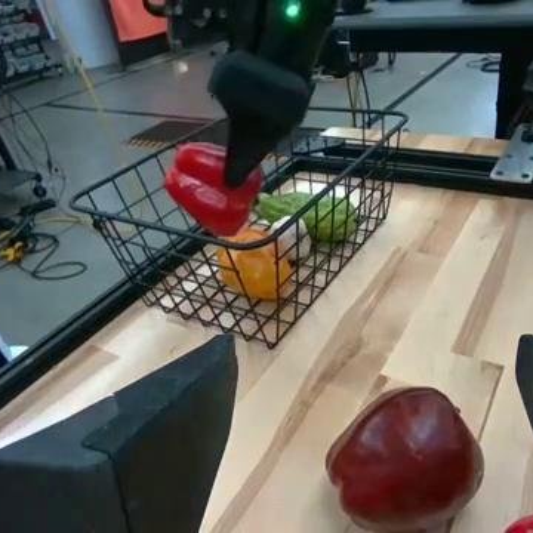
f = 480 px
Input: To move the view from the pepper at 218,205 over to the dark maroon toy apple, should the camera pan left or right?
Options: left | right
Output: right
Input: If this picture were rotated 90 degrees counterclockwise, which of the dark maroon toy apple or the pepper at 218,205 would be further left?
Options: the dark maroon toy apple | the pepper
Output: the pepper
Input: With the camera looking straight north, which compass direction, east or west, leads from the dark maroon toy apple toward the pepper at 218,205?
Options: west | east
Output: west
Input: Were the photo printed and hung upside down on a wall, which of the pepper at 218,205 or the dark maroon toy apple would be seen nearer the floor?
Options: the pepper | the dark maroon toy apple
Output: the pepper
